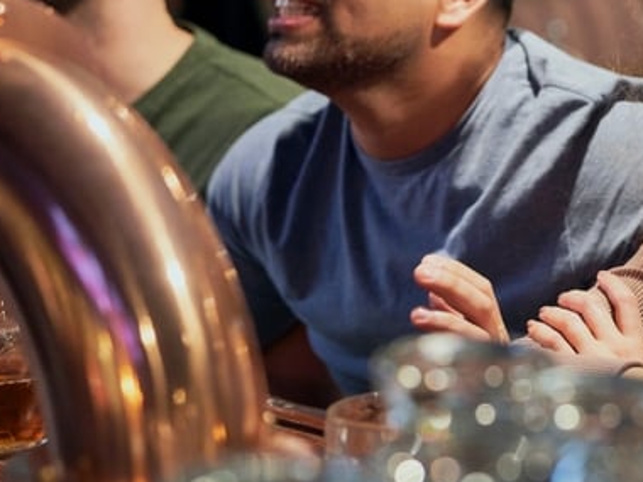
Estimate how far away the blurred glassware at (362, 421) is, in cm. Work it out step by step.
Endpoints: (323, 433), (393, 433)
Actual size ≈ 4.3 cm
Apparent size = 393 − 323 = 70 px
Focal length ≈ 1920 px
Distance = focal length × actual size ÷ apparent size = 1920 × 4.3 ÷ 70 = 117.9 cm
